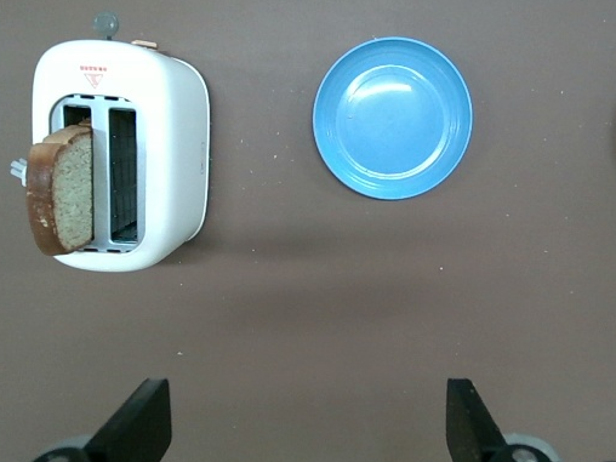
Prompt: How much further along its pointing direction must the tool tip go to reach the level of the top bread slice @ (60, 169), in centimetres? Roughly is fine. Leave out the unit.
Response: 23

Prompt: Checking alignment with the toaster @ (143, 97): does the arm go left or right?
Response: left

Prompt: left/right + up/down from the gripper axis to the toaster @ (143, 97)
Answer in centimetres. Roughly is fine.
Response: 17 to the left, 14 up

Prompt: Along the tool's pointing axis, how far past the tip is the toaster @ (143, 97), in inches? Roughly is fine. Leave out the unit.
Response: 11

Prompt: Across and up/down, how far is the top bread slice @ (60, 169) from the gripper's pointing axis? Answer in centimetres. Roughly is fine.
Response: 22 to the left, 8 up

